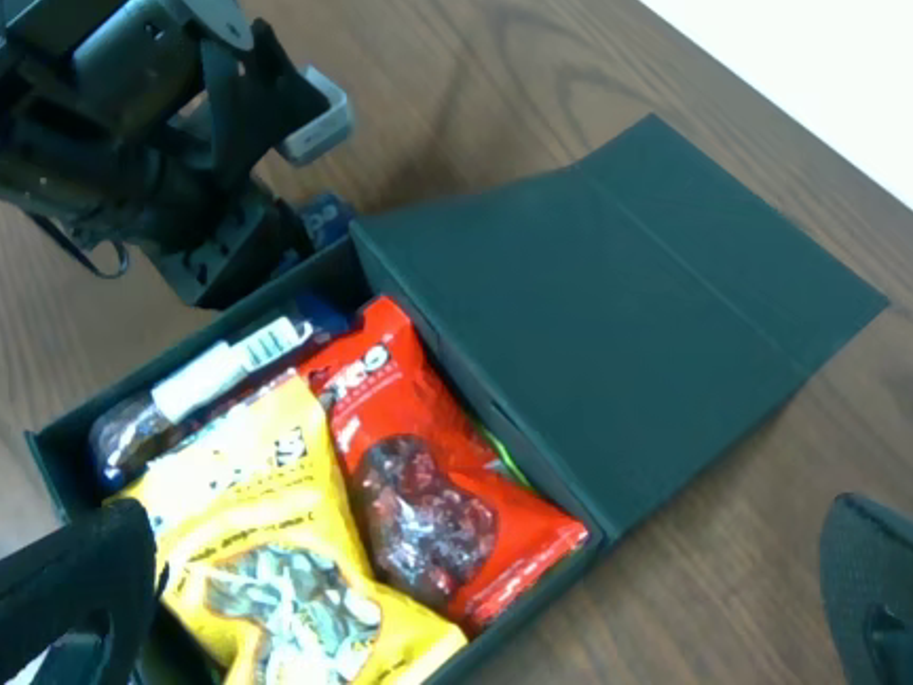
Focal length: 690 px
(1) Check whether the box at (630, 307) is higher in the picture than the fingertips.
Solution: Yes.
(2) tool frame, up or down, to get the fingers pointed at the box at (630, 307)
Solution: To aim directly at the box at (630, 307), the end effector must shift, in its own frame, down.
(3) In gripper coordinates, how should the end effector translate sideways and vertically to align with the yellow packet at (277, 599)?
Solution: The in-plane displacement from the gripper axis to the yellow packet at (277, 599) amounts to 8.5 centimetres left and 16.5 centimetres down.
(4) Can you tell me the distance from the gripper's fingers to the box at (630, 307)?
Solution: Distance from the claw tips to the box is estimated at 30.7 centimetres.
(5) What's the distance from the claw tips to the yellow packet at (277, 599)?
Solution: Right now, the yellow packet is 23.2 centimetres from the gripper tips.
